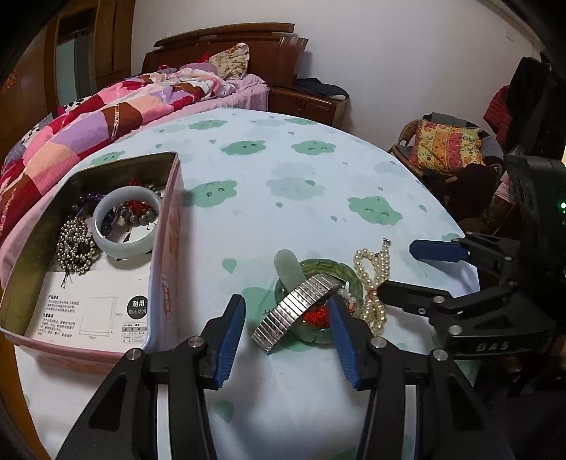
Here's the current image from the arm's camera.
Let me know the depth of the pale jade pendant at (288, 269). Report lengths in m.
It's roughly 0.135 m from the lens.

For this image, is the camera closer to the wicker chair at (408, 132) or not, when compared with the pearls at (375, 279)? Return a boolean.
False

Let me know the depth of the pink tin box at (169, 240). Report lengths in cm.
I'd estimate 13.5 cm.

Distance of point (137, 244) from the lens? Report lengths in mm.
Around 136 mm.

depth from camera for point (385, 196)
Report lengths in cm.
It's about 24.5 cm away.

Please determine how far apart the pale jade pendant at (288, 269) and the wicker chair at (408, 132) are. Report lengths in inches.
They're about 48.8 in apart.

